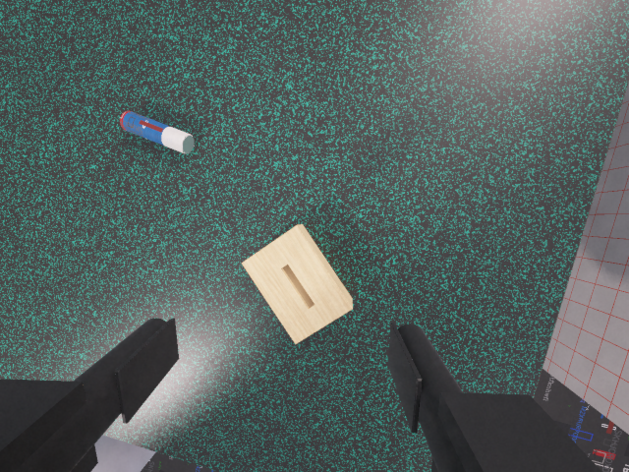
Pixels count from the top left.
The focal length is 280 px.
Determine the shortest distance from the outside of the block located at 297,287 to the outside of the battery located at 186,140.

89 mm

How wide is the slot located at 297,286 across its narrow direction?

6 mm

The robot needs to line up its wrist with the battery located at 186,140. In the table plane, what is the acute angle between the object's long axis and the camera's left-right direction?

22°

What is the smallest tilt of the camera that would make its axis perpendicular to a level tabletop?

7°

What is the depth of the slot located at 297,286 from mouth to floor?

4 mm

